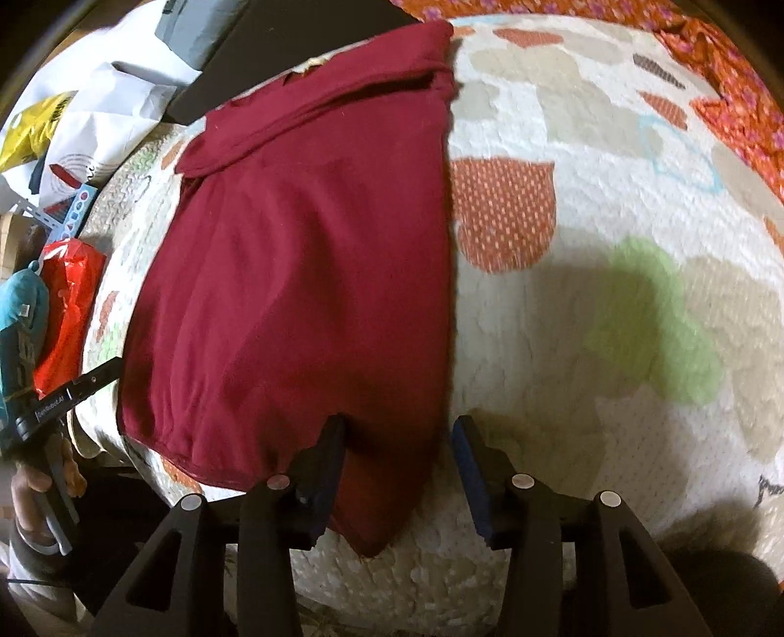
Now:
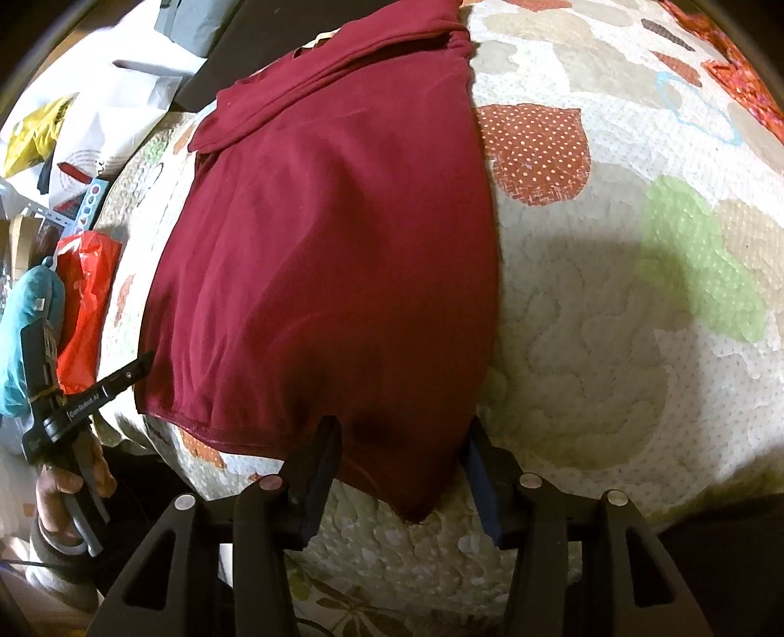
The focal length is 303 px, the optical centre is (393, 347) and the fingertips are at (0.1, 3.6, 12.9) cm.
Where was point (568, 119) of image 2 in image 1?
[539, 176]
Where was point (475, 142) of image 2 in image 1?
[443, 202]
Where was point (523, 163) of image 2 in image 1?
[488, 226]
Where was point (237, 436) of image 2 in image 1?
[216, 474]
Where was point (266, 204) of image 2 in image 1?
[245, 247]
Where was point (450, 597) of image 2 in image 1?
[407, 619]
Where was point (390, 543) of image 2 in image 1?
[351, 571]
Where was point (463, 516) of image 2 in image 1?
[413, 552]
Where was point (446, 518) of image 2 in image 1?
[398, 553]
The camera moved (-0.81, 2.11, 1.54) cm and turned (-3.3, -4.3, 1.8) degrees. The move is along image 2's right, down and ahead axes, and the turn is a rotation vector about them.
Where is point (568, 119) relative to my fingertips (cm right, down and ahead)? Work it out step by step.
Same point in image 1: (539, 176)
Lens distortion: too large to triangulate
Estimated depth: about 12.2 cm
Right of the camera: about 10.7 cm
Down from the camera: about -13.9 cm
From the fingertips = (right, down, depth) - fingertips = (10.7, -13.9, 12.2) - (0.1, 3.6, 12.9) = (10.6, -17.5, -0.7) cm
Is that point where the fingertips would close? no
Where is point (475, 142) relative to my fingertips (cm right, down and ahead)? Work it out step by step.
Same point in image 1: (443, 202)
Lens distortion: too large to triangulate
Estimated depth: about 13.4 cm
Right of the camera: about 4.5 cm
Down from the camera: about -11.3 cm
From the fingertips = (right, down, depth) - fingertips = (4.5, -11.3, 13.4) - (0.1, 3.6, 12.9) = (4.4, -14.9, 0.5) cm
Is that point where the fingertips would close? no
